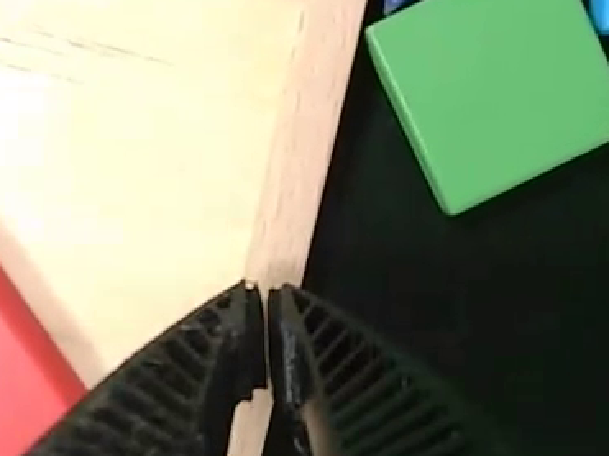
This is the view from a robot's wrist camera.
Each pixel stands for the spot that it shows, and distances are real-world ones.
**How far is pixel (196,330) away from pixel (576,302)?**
7.2 centimetres.

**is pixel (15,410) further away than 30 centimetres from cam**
No.

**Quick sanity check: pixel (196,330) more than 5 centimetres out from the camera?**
Yes.

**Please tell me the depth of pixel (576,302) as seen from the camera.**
14.0 centimetres.

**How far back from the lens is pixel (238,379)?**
11.7 centimetres.

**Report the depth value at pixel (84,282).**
14.0 centimetres.

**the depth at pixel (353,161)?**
13.7 centimetres.

